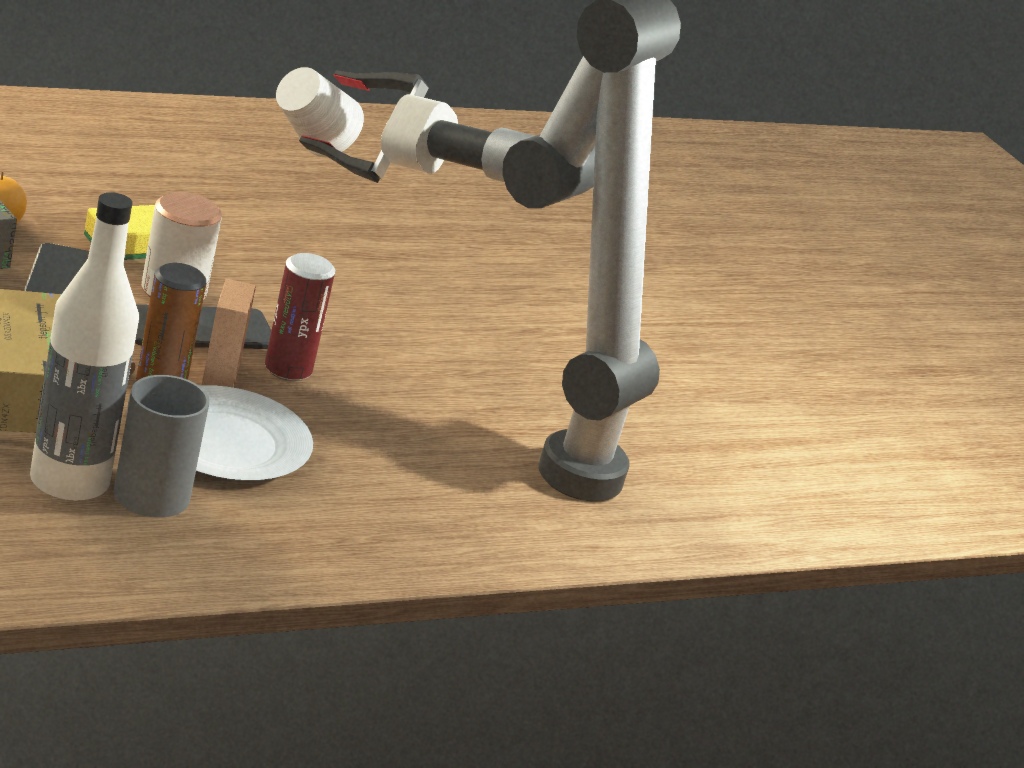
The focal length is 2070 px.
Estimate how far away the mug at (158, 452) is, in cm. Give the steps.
Physical size ≈ 13.5 cm
Edges: (146, 515), (174, 376)
Size in pixels = sqrt((174 - 146)^2 + (515 - 376)^2) = 142 px
Distance from the camera = focal length * physical size / size in pixels = 2070 * 13.5 / 142 = 196.8 cm
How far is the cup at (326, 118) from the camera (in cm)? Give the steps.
Physical size ≈ 10.4 cm
Edges: (279, 83), (355, 139)
Size in pixels = sqrt((355 - 279)^2 + (139 - 83)^2) = 94 px
Distance from the camera = focal length * physical size / size in pixels = 2070 * 10.4 / 94 = 229.0 cm
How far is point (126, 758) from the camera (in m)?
2.834
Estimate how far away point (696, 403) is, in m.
2.417
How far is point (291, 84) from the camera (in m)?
2.261
